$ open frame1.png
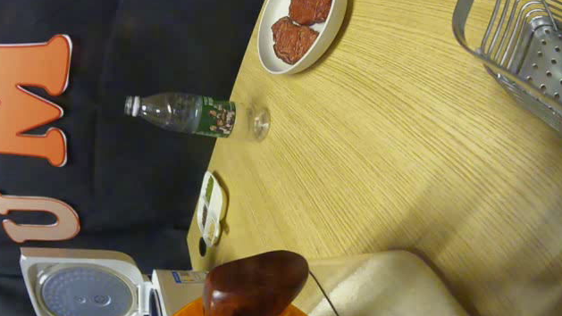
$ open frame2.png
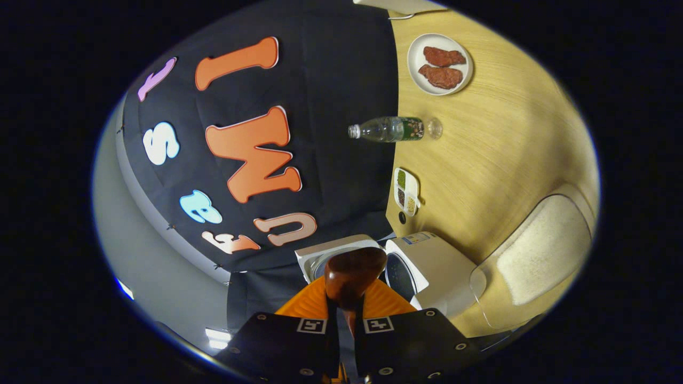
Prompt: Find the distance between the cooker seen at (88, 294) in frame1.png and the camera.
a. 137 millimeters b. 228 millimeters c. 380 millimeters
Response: c.

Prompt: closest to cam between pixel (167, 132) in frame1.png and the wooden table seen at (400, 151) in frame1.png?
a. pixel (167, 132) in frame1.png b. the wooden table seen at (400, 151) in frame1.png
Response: b.

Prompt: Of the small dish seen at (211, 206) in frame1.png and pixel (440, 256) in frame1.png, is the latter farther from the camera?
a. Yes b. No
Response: b.

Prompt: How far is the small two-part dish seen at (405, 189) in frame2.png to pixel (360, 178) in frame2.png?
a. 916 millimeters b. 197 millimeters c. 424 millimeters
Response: b.

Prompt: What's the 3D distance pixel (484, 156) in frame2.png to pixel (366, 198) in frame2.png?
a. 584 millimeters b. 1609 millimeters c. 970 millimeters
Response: a.

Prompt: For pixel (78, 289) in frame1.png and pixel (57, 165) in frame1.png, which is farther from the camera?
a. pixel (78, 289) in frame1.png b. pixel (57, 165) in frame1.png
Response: b.

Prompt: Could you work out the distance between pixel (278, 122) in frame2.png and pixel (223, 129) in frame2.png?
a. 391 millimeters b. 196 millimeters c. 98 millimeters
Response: b.

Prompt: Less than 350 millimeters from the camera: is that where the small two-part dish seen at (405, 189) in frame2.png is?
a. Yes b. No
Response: b.

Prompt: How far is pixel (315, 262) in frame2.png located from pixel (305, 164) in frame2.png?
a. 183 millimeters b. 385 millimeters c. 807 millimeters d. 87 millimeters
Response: b.

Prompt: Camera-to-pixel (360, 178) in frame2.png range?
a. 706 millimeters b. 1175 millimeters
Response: a.

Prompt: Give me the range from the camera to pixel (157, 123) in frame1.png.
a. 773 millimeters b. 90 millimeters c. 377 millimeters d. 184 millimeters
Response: c.

